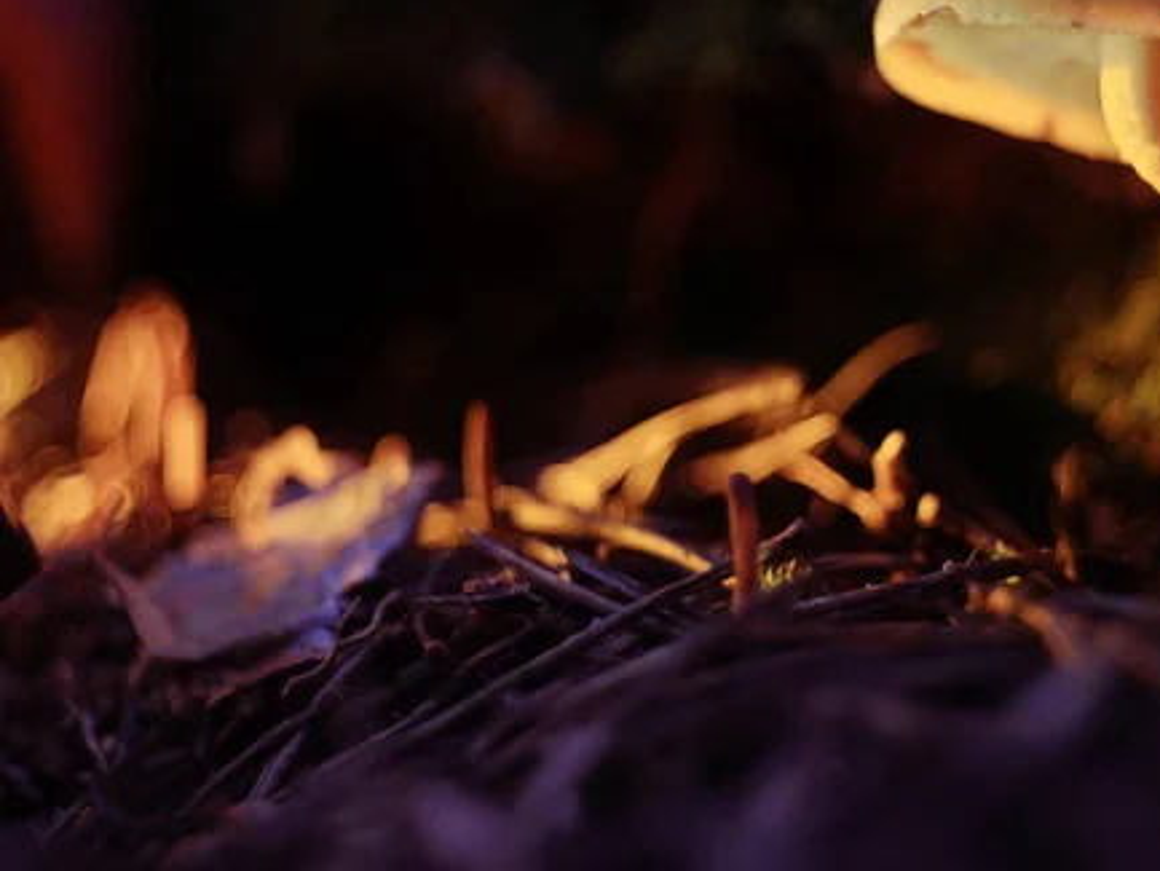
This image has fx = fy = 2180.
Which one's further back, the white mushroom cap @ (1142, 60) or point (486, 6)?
point (486, 6)
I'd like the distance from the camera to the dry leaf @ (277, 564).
15.9 cm
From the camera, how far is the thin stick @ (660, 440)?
19.2 cm
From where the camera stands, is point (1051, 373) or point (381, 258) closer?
point (1051, 373)
